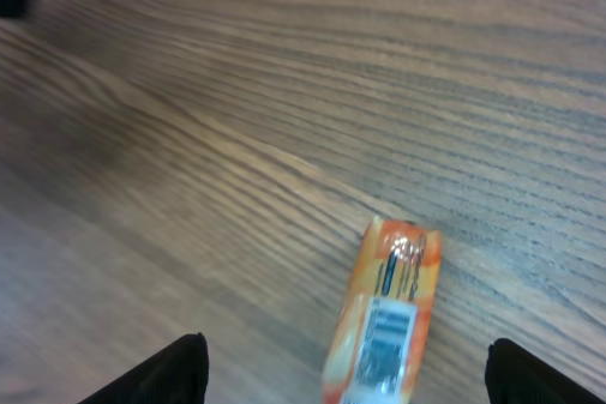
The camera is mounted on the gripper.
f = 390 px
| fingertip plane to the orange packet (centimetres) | 2.7 |
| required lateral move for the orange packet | right |
